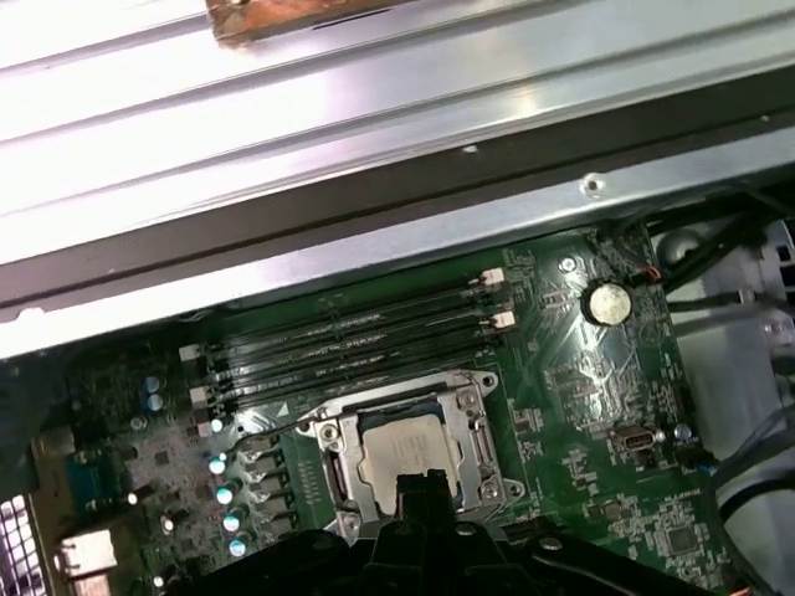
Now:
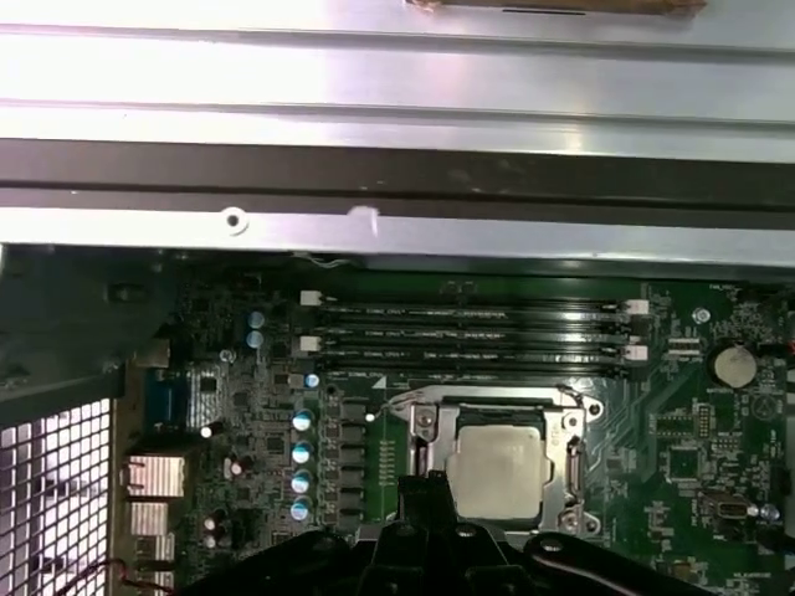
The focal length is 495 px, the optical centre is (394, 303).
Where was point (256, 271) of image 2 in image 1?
[140, 339]
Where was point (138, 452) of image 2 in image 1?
[69, 535]
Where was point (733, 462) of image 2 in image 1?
[635, 394]
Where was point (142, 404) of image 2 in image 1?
[66, 489]
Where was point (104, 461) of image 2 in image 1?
[32, 553]
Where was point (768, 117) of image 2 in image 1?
[593, 55]
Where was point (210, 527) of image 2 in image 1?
[159, 584]
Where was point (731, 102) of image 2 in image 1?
[553, 51]
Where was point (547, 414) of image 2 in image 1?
[440, 398]
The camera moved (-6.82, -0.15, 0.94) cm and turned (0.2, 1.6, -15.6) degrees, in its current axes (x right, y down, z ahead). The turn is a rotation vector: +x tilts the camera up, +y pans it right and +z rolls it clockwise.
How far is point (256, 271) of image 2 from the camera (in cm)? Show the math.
Match in image 1: (140, 339)
Lens distortion: small
Corrected for the turn = (140, 339) rotated by (-0.2, -1.6, 15.6) degrees = (122, 269)
Shift in x = 122 - 256 = -134 px
Pixels from centre = 122 - 394 = -272 px
Depth = (focal length * move right - pixels from centre * move ahead) / shift = (495 * (-6.82) - (-272) * 0.94) / (-134) = (-3375.9 - (-255.68)) / (-134) = -3120.22 / (-134) = 23.3 cm
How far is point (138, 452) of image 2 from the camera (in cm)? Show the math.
Match in image 1: (69, 535)
Lens distortion: small
Corrected for the turn = (69, 535) rotated by (-0.2, -1.6, 15.6) degrees = (-4, 442)
Shift in x = -4 - 138 = -142 px
Pixels from centre = -4 - 394 = -398 px
Depth = (focal length * move right - pixels from centre * move ahead) / shift = (495 * (-6.82) - (-398) * 0.94) / (-142) = (-3375.9 - (-374.12)) / (-142) = -3001.78 / (-142) = 21.1 cm
